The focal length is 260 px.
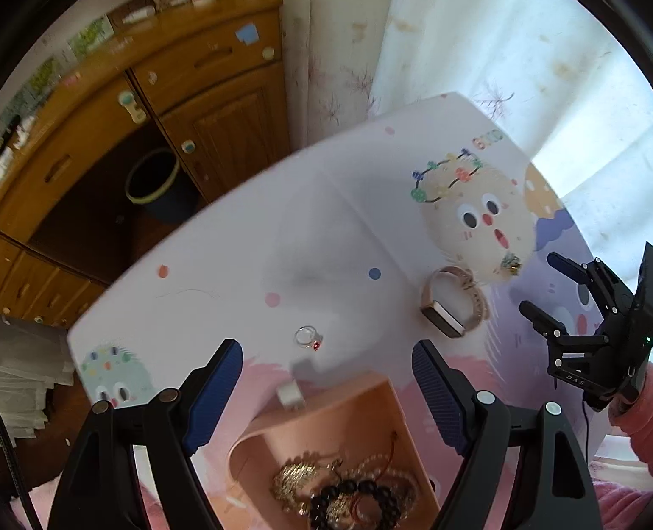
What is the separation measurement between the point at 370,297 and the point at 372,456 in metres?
0.142

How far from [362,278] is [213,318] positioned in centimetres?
13.4

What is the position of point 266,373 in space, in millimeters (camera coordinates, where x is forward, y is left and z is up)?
(198, 49, -89)

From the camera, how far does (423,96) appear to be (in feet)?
1.152

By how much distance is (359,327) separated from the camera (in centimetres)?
21.3

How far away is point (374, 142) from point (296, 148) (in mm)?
618

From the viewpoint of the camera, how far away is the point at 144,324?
0.660ft

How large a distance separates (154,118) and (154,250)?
0.423 metres

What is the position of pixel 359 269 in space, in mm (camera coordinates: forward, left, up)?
(228, -29, -4)

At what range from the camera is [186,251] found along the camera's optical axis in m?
0.224

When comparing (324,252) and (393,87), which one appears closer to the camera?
(324,252)

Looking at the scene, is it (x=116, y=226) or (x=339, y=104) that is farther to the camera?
(x=116, y=226)

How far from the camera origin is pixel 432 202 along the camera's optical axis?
253 mm

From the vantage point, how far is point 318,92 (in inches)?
20.47

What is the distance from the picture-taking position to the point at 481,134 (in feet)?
0.975

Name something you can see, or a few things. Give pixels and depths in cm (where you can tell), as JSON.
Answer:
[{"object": "bin", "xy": [154, 187], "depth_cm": 73.5}, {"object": "red stone", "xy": [309, 339], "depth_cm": 20.8}, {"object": "pink open box", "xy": [360, 416], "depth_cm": 18.9}, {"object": "pink watch", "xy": [453, 306]}, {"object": "black bead bracelet", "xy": [355, 509]}]

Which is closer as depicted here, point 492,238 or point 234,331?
point 234,331

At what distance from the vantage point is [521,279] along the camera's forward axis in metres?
0.235
